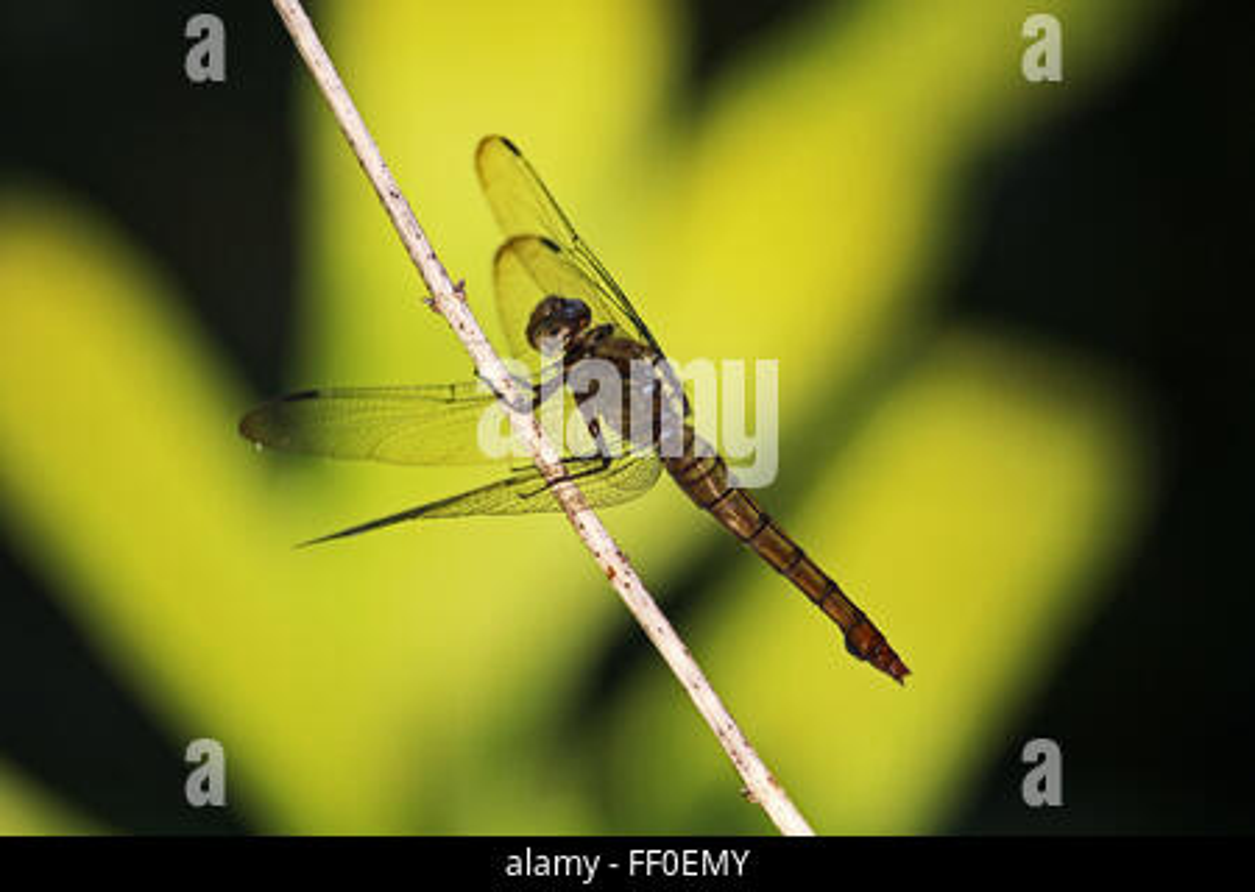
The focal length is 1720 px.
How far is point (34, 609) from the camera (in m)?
0.138
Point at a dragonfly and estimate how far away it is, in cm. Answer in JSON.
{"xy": [553, 360], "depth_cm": 13.3}
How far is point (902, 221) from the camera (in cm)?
14.2
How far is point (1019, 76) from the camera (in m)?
0.143
